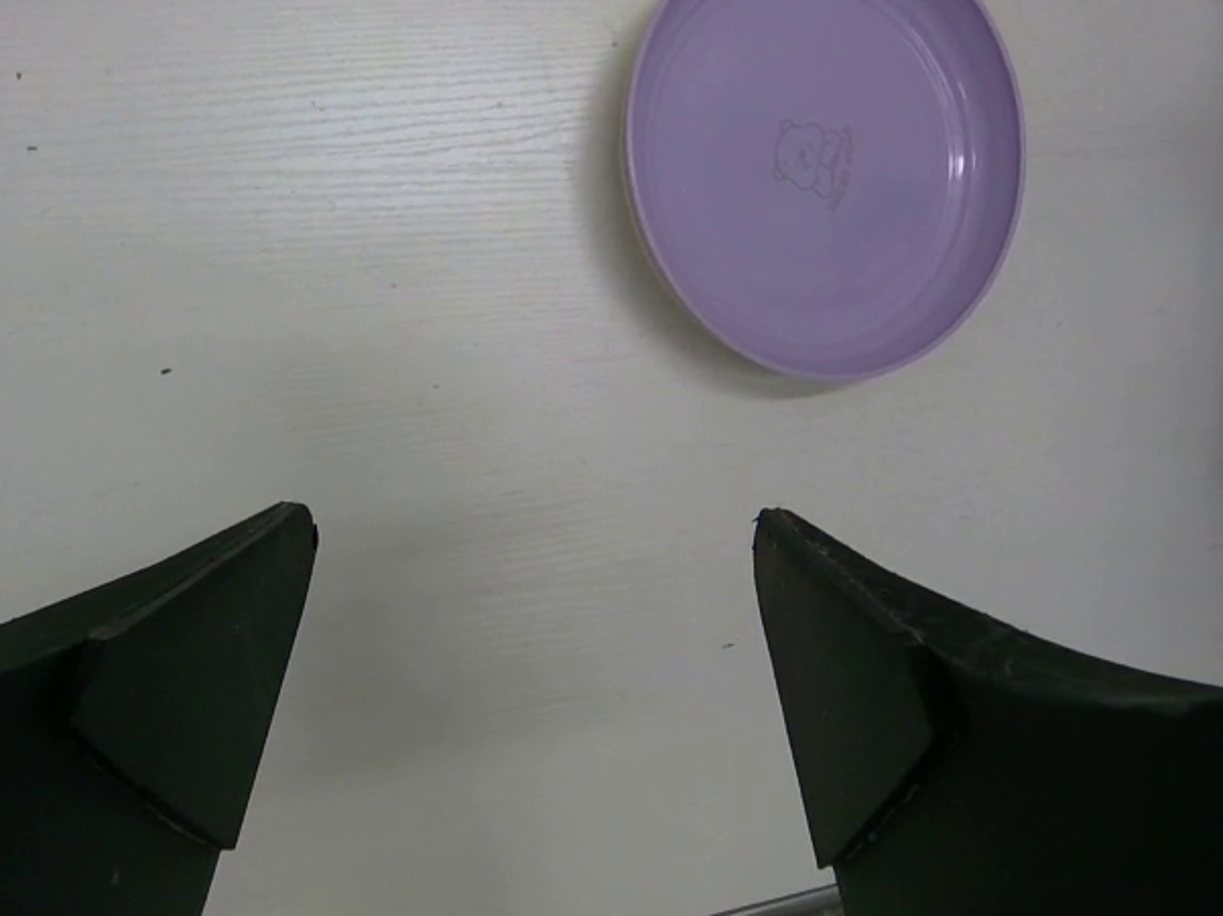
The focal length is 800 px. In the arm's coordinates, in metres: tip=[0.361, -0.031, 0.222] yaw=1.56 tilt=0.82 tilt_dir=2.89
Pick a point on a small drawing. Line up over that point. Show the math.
Small drawing: pixel (813, 155)
Going straight down, the gripper lands at: (431, 429)
Error right in the image ~ 0.179 m
Error up in the image ~ 0.126 m
Image right, in the arm's axes = (cos(yaw), sin(yaw)) = (cos(1.56), sin(1.56)) = (0.011, 1.000)
Image up, in the arm's axes = (-sin(yaw), cos(yaw)) = (-1.000, 0.011)
Move = error right * image right + error up * image up = 0.179 * (0.011, 1.000) + 0.126 * (-1.000, 0.011) = (-0.124, 0.180) m
Target = tip + move = (0.361, -0.031) + (-0.124, 0.180) = (0.237, 0.149) m
Distance to move = sqrt((-0.124)**2 + 0.180**2) = 0.219 m
Lined up before moving (within 0.02 m)? 0.219 >= 0.02, so no
